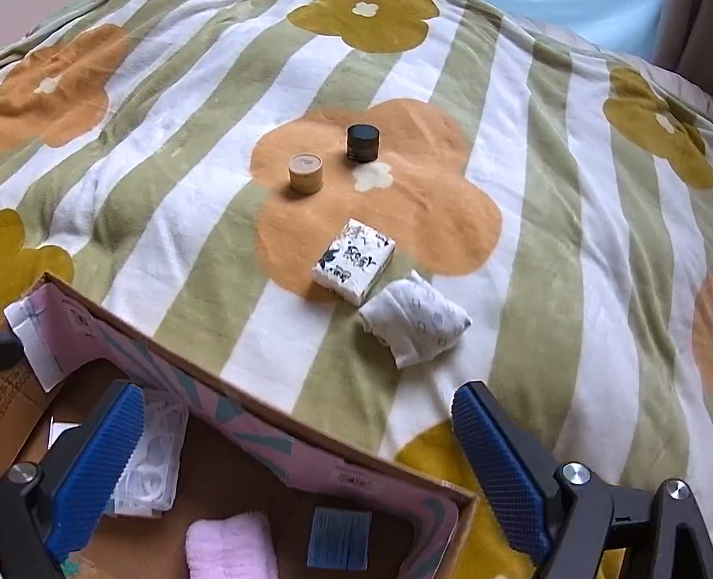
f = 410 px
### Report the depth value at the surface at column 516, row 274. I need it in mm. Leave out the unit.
343

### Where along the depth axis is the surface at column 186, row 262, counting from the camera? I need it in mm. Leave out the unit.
355

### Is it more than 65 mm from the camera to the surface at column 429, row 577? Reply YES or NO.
YES.

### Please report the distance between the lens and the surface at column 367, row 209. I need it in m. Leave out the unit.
0.387

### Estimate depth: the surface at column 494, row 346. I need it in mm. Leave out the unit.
309

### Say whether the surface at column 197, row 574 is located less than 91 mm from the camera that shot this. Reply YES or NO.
NO.

